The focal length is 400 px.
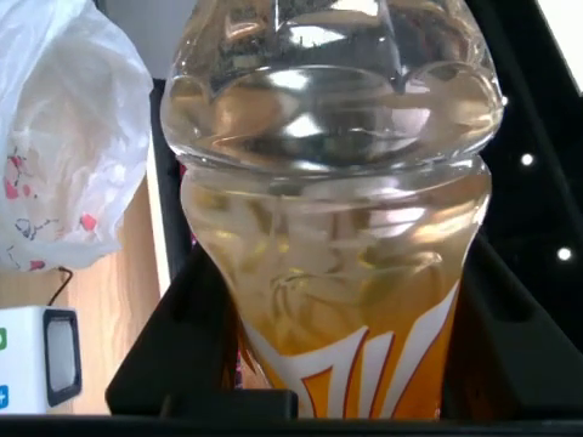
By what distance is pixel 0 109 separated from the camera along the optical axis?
0.941 feet

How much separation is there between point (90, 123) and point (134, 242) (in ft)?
1.056

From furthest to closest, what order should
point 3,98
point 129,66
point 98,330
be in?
point 98,330 → point 129,66 → point 3,98

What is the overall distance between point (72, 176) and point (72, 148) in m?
0.039

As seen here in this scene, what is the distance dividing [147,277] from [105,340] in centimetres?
13.5

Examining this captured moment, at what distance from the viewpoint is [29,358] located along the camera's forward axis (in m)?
0.320

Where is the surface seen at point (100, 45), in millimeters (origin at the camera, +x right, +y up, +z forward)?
(-217, 197, 456)

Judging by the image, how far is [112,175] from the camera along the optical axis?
57.1 centimetres

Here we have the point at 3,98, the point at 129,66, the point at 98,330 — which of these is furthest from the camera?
the point at 98,330

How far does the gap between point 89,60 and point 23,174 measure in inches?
6.53

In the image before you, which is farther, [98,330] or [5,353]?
[98,330]

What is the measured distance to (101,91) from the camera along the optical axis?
0.522 m

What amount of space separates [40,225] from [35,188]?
0.048m

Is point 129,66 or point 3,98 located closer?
point 3,98

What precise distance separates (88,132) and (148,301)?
13.92 inches

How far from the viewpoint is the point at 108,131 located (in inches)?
22.00

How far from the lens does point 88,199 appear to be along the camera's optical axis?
22.01 inches

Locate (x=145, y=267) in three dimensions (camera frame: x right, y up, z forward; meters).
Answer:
(-0.291, -0.099, 0.802)

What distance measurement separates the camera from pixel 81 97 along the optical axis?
528 millimetres

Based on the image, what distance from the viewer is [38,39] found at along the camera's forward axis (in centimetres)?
31.4

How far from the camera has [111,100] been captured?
0.530 metres

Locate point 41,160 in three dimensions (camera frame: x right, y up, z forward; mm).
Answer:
(-333, 77, 541)

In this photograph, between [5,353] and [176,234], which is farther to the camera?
[176,234]
